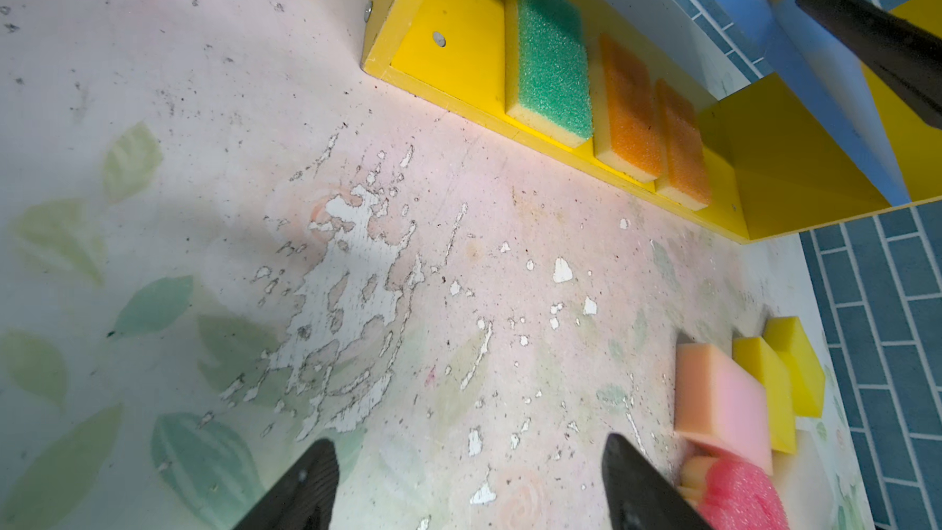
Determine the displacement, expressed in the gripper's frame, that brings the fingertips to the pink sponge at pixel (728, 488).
0.193 m to the right / 0.175 m down / 0.094 m forward
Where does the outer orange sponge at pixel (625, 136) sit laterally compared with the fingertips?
0.135 m to the right
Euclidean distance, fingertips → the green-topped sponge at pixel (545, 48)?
0.251 m
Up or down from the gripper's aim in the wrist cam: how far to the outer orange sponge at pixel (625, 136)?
0.032 m up
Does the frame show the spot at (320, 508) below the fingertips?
yes
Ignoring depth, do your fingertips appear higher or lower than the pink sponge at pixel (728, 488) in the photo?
higher
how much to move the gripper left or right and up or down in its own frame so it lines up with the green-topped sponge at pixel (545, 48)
0.060 m to the right / 0.092 m up
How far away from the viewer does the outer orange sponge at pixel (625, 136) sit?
0.293 m
